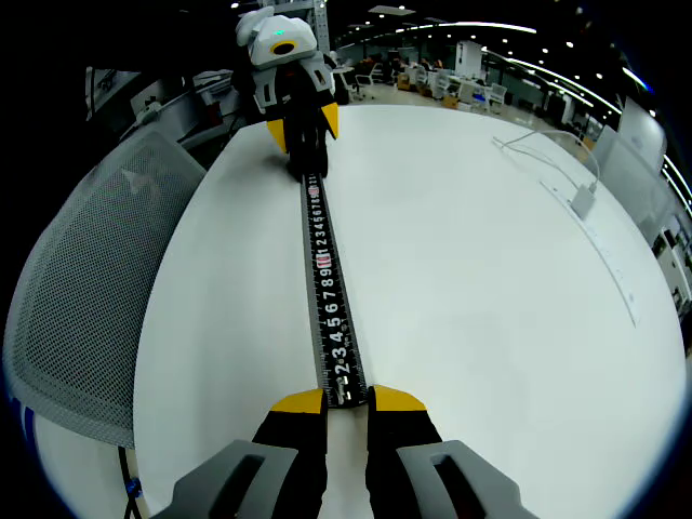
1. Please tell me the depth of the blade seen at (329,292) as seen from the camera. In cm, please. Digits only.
15.7
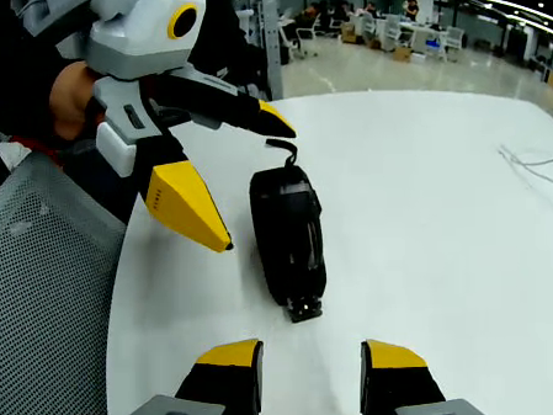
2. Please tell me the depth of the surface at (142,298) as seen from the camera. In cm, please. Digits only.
21.4
